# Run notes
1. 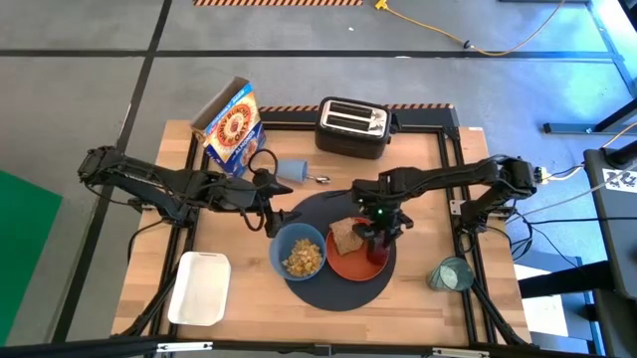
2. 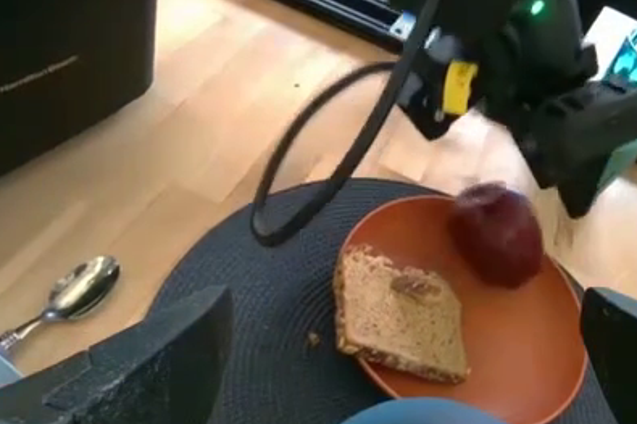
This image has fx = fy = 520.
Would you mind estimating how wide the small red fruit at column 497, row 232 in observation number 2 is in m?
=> 0.065 metres
